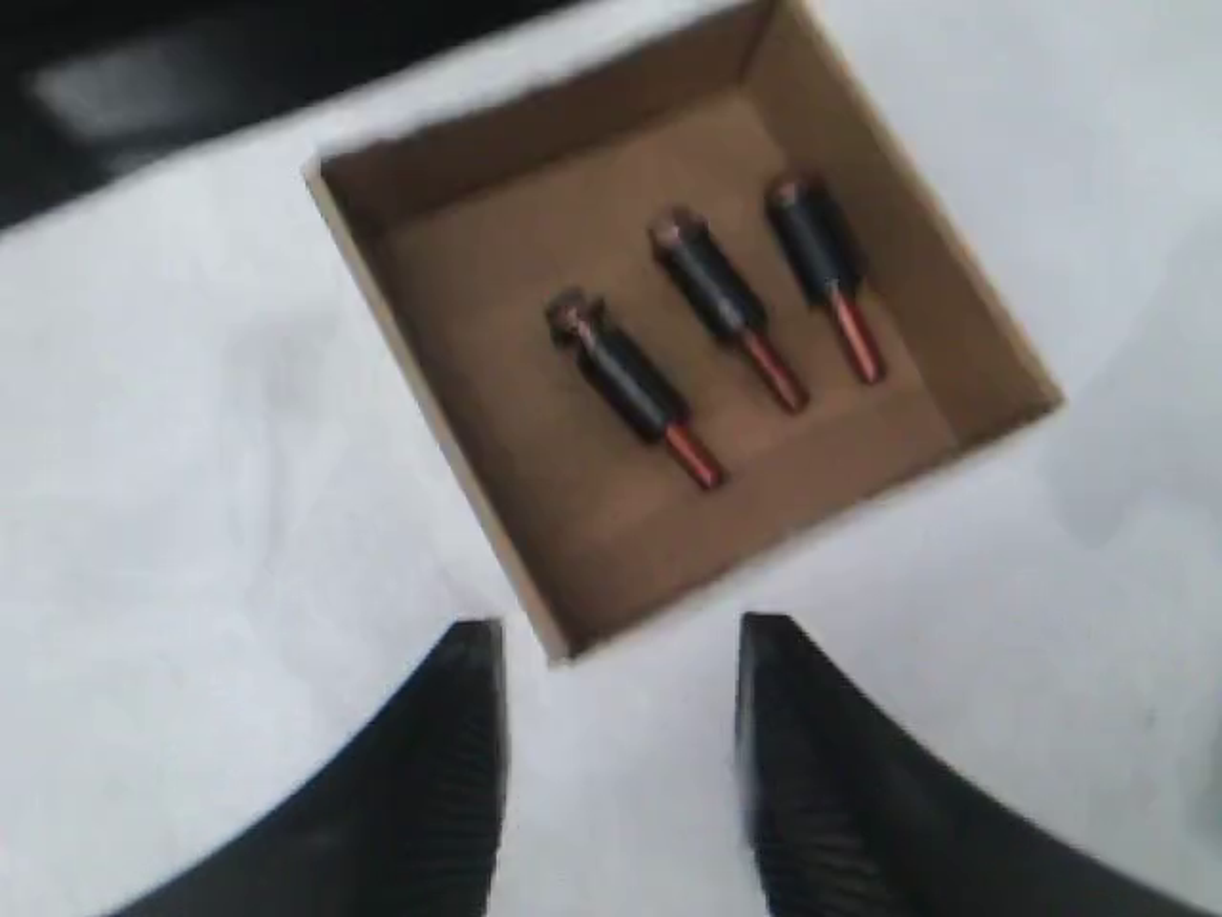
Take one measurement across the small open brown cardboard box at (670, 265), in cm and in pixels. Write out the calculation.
True size: about 16.5 cm
Endpoints: (573, 76), (807, 530)
Size in pixels = sqrt((807 - 573)^2 + (530 - 76)^2) = 511 px
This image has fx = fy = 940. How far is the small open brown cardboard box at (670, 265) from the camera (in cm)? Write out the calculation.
Distance = focal length * true size / size in pixels = 940 * 16.5 / 511 = 30.4 cm
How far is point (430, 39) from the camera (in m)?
0.343
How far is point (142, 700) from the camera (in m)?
0.269
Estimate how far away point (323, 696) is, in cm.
27.4
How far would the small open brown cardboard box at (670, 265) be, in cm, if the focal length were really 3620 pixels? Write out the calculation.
Distance = focal length * true size / size in pixels = 3620 * 16.5 / 511 = 116.9 cm
